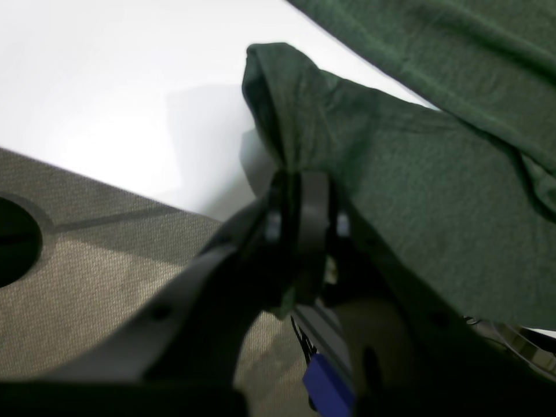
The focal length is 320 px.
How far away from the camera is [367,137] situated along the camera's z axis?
17.1cm

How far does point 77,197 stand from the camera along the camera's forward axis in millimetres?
749

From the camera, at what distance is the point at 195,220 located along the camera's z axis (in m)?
0.828

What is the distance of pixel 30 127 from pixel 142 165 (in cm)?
4.2

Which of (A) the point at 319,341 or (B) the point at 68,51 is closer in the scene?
(B) the point at 68,51

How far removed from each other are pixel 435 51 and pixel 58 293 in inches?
35.12

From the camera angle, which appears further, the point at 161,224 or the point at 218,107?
the point at 161,224

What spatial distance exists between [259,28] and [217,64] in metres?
0.031

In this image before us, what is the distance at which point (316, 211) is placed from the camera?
0.094 m

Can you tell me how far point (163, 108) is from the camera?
5.86 inches

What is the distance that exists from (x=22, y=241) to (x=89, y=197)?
156mm

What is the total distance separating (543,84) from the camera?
8.55 inches

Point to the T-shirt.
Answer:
(449, 191)

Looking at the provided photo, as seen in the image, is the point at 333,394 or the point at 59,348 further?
the point at 59,348

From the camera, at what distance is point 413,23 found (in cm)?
18.7

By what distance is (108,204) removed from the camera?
76.8 cm

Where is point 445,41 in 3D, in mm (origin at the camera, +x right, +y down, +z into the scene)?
(107, -107, 192)

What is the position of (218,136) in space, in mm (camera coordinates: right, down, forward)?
(-28, -35, 157)
